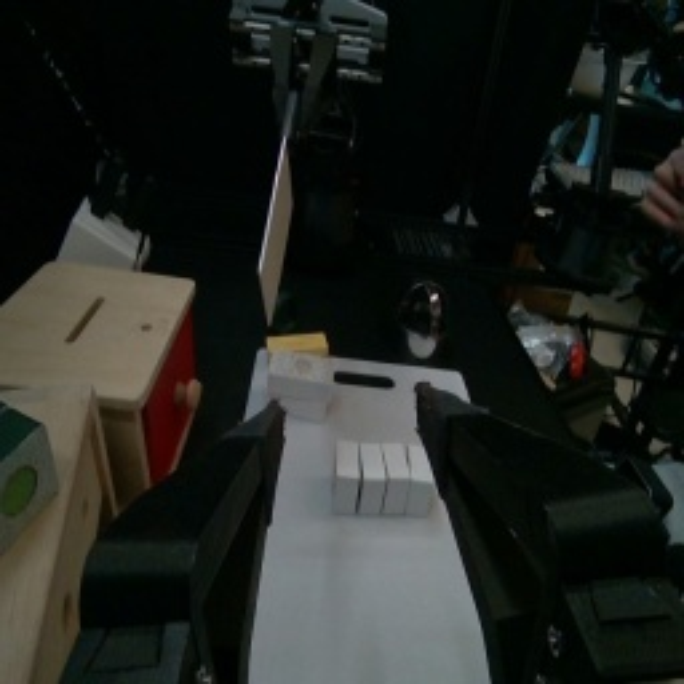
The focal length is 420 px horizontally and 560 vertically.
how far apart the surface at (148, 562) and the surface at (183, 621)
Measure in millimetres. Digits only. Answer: 9
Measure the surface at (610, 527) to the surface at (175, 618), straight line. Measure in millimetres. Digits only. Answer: 75
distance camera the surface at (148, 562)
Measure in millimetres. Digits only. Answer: 70
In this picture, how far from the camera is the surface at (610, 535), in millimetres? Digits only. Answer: 72
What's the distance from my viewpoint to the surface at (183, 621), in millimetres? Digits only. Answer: 69
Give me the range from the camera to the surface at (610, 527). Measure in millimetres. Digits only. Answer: 73
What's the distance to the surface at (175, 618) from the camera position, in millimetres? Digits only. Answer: 69
